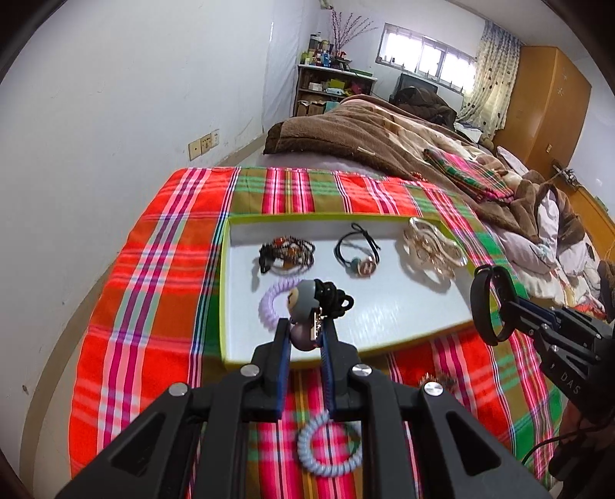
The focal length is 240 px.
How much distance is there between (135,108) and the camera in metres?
0.53

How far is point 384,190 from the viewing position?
0.38 meters

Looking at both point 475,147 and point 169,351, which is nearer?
point 169,351

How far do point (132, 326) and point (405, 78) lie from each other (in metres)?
2.72

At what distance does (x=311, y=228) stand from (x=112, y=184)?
2.568 feet

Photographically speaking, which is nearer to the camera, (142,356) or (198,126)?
(142,356)

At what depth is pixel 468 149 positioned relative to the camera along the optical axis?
1201 millimetres

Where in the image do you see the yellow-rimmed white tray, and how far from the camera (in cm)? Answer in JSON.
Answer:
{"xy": [384, 346], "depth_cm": 15.7}

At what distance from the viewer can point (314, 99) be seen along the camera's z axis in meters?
1.88

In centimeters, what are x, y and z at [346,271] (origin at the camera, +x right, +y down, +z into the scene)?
(4.4, 0.8, 24.3)

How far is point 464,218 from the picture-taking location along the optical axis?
0.37 metres

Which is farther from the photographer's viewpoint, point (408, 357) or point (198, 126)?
point (198, 126)

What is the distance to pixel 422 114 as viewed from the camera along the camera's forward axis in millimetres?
1640

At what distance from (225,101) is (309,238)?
3.956ft

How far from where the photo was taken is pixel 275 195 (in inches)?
12.37

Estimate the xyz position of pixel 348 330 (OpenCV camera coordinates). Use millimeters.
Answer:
(39, 58, 198)

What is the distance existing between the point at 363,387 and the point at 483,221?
639mm

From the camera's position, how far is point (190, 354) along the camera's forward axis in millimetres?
163

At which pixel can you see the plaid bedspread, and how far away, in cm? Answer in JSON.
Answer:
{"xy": [154, 307], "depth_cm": 18.5}
